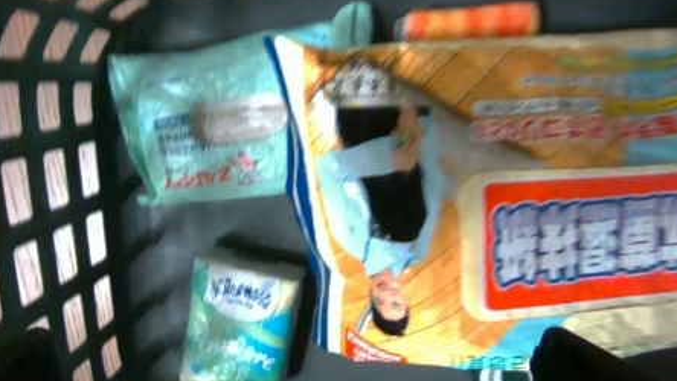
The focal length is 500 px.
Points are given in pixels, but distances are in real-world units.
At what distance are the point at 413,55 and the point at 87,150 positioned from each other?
16.1 cm

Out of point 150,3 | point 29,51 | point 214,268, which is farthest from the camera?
point 214,268

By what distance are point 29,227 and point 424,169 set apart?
15.9cm

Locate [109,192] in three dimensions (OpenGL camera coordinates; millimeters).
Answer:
(-118, -1, -245)

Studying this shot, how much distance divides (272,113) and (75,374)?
15.7 centimetres

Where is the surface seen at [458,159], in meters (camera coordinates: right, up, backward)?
(0.038, 0.010, -0.164)

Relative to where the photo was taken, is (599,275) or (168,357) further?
(168,357)

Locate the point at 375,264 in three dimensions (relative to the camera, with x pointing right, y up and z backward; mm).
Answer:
(12, -25, -169)

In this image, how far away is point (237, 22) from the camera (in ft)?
0.746

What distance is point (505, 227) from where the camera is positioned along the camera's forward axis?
0.167 m

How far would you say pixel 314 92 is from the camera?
0.159 m

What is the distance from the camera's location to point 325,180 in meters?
0.167

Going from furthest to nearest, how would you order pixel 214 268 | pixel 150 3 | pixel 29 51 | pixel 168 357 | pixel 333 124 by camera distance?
pixel 168 357 → pixel 214 268 → pixel 150 3 → pixel 29 51 → pixel 333 124

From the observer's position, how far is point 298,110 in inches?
6.44

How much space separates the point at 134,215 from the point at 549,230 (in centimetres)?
20.0

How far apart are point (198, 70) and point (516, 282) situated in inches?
5.94

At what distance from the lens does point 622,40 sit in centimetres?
18.0

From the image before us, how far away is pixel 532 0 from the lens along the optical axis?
217 millimetres

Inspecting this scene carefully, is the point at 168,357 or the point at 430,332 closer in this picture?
the point at 430,332

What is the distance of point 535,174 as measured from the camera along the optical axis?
0.168 meters

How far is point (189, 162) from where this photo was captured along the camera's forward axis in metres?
0.222

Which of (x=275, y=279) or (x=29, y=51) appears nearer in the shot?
(x=29, y=51)

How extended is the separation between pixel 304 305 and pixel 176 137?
11.1 cm
